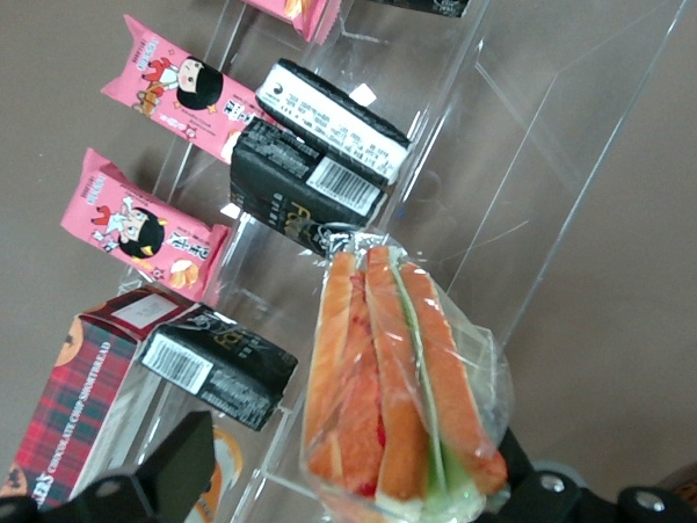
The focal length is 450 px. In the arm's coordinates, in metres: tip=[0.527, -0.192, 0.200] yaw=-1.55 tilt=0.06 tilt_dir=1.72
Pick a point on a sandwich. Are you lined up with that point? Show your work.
Sandwich: at (394, 387)
Where the gripper would land: (348, 413)
Error right in the picture ~ 0.017 m
Error up in the picture ~ 0.021 m
Picture right, in the arm's axes = (cos(yaw), sin(yaw)) = (cos(-1.55), sin(-1.55)) = (0.021, -1.000)
Picture up, in the arm's axes = (-sin(yaw), cos(yaw)) = (1.000, 0.021)
Move = error right * picture right + error up * picture up = 0.017 * (0.021, -1.000) + 0.021 * (1.000, 0.021) = (0.021, -0.017) m
Target = tip + move = (0.527, -0.192) + (0.021, -0.017) = (0.548, -0.209) m
Distance to move = sqrt(0.021**2 + (-0.017)**2) = 0.027 m
Lined up (within 0.02 m)? 0.027 >= 0.02, so no
